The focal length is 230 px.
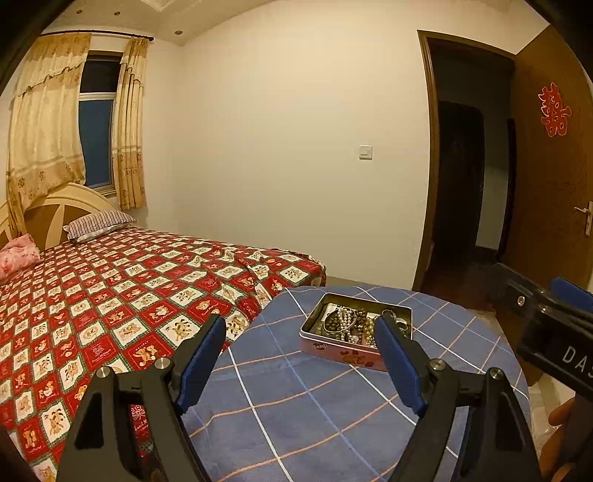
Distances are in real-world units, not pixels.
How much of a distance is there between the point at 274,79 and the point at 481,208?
2.953 meters

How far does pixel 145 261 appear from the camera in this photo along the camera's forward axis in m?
0.793

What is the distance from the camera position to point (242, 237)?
2011mm

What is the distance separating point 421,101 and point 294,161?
3.394 ft

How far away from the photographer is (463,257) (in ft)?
8.214

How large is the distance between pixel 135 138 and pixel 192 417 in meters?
2.319

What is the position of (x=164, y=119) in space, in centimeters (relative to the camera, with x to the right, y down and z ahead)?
(-144.8, -146.5, 181.7)

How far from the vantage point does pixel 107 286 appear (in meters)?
0.576

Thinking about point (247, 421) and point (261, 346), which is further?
point (261, 346)

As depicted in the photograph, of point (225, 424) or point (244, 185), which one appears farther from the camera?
point (244, 185)

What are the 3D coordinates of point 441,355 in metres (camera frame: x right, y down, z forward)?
(0.274, 0.192, 0.346)

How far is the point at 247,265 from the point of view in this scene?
0.690 meters

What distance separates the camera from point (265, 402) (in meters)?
0.278

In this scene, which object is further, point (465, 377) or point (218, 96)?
point (218, 96)

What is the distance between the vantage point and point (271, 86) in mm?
1445

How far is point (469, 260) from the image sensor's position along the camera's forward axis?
7.895ft

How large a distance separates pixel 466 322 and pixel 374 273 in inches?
48.37

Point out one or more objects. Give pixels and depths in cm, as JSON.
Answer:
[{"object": "red patterned cover", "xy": [111, 297], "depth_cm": 51.8}, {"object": "blue checked cloth", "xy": [297, 408], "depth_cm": 27.5}, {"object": "open pink tin", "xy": [345, 350], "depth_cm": 35.3}]
